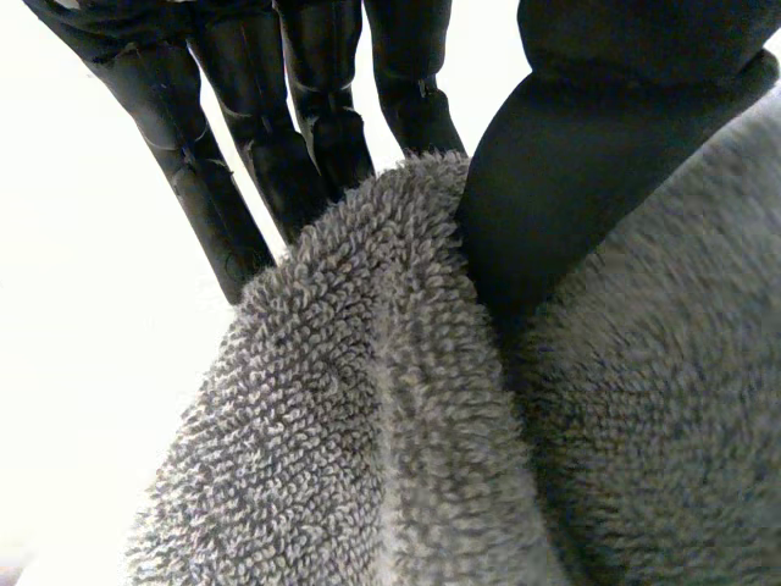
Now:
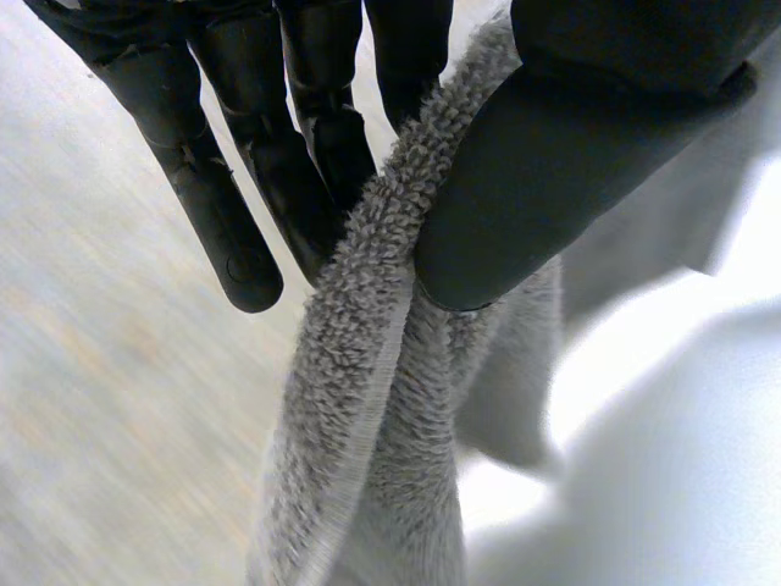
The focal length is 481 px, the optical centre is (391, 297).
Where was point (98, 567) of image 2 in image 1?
out of view
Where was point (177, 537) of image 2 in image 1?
out of view
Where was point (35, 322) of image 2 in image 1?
out of view
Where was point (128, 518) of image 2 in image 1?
out of view
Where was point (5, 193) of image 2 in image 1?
out of view
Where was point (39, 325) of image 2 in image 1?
out of view
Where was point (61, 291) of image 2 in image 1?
out of view
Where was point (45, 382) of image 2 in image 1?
out of view
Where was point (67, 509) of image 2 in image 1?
out of view
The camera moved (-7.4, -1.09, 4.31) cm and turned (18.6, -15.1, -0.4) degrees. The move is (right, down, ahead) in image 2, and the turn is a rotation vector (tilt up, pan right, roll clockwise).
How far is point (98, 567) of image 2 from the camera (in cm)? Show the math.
Same point in image 1: out of view, so can't triangulate
Depth by eye ≈ 52.5 cm
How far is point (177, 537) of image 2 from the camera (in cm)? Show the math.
Same point in image 1: out of view, so can't triangulate
Depth by eye ≈ 54.8 cm
